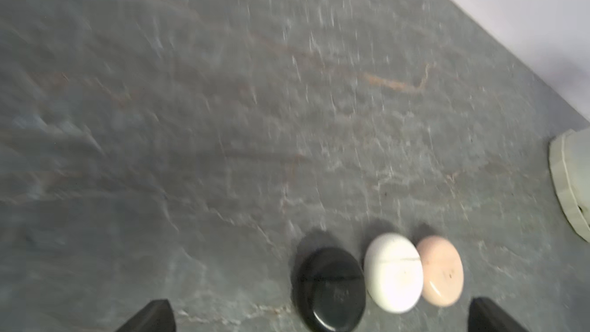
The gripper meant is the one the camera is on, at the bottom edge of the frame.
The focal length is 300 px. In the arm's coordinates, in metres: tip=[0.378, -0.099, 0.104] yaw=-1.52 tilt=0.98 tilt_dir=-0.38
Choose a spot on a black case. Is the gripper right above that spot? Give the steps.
Black case: pixel (329, 292)
Spot straight below the gripper: (229, 301)
Gap right in the image ~ 0.055 m
Gap up in the image ~ 0.004 m
Image right, in the arm's axes = (cos(yaw), sin(yaw)) = (cos(-1.52), sin(-1.52)) = (0.051, -0.999)
Image up, in the arm's axes = (-sin(yaw), cos(yaw)) = (0.999, 0.051)
Move = gap right * image right + gap up * image up = 0.055 * (0.051, -0.999) + 0.004 * (0.999, 0.051) = (0.007, -0.055) m
Target = tip + move = (0.378, -0.099) + (0.007, -0.055) = (0.385, -0.154) m
Distance to move = sqrt(0.007**2 + (-0.055)**2) = 0.055 m
Lined up (within 0.02 m)? 0.055 >= 0.02, so no
